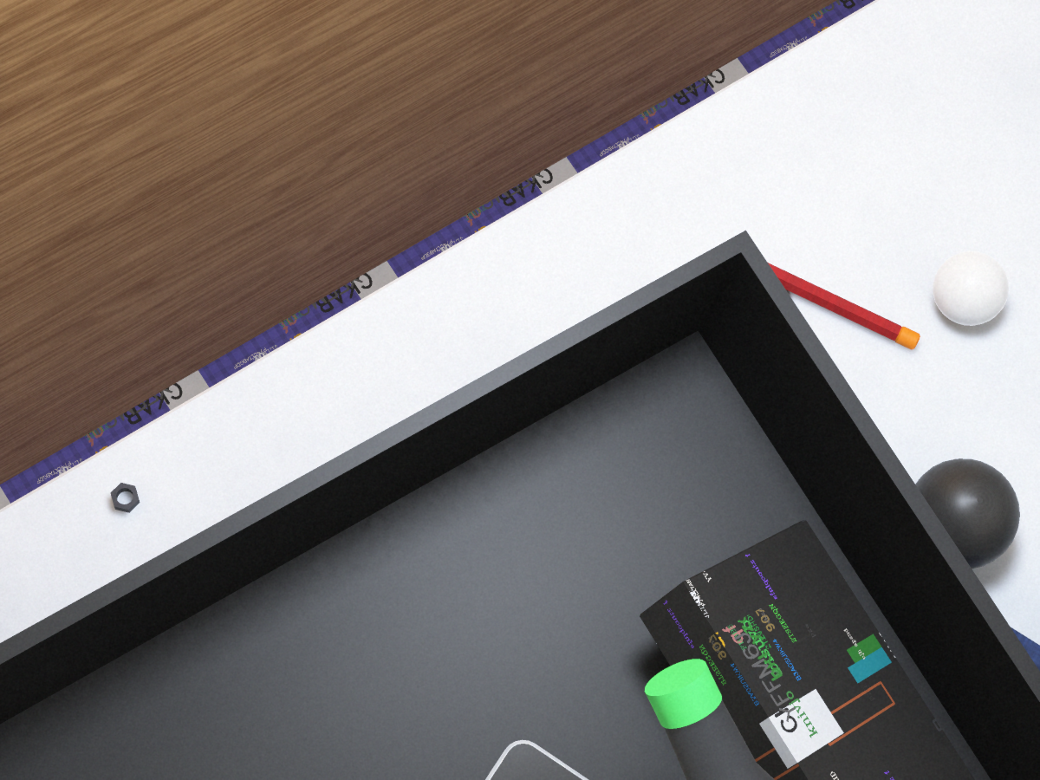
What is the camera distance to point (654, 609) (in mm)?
1012

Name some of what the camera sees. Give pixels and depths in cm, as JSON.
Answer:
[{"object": "nut", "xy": [120, 490], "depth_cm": 106.1}, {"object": "pencil", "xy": [847, 308], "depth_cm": 112.4}]

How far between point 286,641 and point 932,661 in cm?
32.4

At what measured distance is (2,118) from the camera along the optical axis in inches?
47.61

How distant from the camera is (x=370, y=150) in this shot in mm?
1610

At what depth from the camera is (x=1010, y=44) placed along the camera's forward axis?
1.192m

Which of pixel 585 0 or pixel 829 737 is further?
pixel 585 0

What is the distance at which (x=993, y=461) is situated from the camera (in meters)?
1.116

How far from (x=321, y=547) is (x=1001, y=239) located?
410 mm

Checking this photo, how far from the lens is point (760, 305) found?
3.346ft

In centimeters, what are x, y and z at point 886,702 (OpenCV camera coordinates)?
(17.8, 15.2, 102.3)

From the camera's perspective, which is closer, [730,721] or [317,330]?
[730,721]

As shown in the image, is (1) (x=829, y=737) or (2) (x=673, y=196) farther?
(2) (x=673, y=196)

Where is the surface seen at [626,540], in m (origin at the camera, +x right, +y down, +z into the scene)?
(0.055, 0.077, 1.081)

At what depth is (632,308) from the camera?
99.4 cm

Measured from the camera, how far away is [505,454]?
42.85 inches

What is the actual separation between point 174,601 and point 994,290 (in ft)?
1.491

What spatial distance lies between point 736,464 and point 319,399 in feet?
0.723
